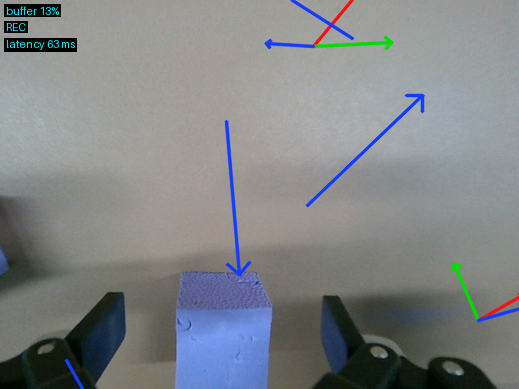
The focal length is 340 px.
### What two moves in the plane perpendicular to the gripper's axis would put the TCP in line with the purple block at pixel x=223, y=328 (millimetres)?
3 to the left and 28 down

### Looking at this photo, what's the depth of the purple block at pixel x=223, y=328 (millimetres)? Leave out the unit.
203

